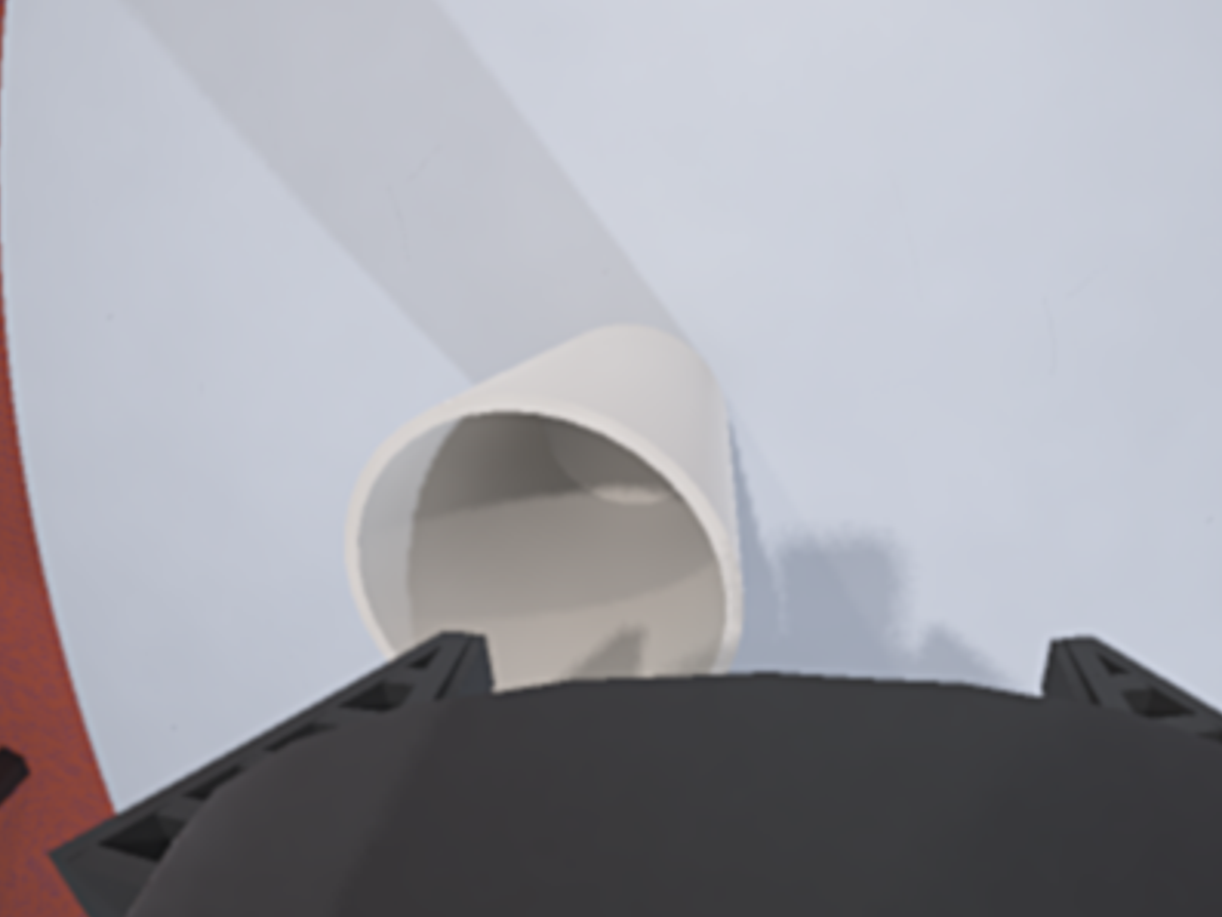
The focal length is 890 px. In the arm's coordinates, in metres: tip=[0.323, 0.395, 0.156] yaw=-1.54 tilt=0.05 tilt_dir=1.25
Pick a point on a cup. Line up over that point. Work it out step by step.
Cup: pixel (561, 518)
Where the gripper would land: (796, 335)
Error right in the image: about -0.062 m
Error up in the image: about -0.046 m
Image right, in the arm's axes = (cos(yaw), sin(yaw)) = (cos(-1.54), sin(-1.54)) = (0.031, -1.000)
Image up, in the arm's axes = (-sin(yaw), cos(yaw)) = (1.000, 0.031)
Move = error right * image right + error up * image up = -0.062 * (0.031, -1.000) + (-0.046) * (1.000, 0.031) = (-0.048, 0.061) m
New position = tip + move = (0.323, 0.395) + (-0.048, 0.061) = (0.275, 0.456) m
Distance to move = sqrt((-0.048)^2 + 0.061^2) = 0.078 m
Lined up before the move (within 0.02 m)? 0.078 >= 0.02, so no
